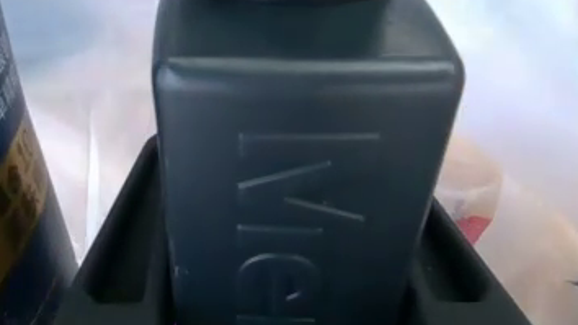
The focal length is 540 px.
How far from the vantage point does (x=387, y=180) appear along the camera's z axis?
64 mm

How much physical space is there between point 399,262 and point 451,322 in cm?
1.3

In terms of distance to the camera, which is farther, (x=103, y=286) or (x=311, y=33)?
(x=103, y=286)

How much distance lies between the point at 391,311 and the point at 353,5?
43mm

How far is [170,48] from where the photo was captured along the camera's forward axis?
0.06 meters

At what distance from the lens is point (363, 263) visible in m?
0.07

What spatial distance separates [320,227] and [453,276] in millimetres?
33

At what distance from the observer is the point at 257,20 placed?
60 millimetres

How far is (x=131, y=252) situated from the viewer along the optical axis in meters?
0.09

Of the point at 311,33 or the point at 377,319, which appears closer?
the point at 311,33

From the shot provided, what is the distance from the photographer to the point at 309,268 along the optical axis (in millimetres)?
72

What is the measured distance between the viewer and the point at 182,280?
0.07 metres

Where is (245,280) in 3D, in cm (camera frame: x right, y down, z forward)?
(-0.6, 1.6, 7.2)

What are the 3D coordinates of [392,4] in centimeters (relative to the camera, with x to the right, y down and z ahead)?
(1.2, -1.9, 6.5)

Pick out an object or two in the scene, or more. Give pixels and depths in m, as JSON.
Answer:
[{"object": "dark bottle", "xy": [291, 198], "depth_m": 0.064}]

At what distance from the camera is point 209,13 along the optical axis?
0.200 feet
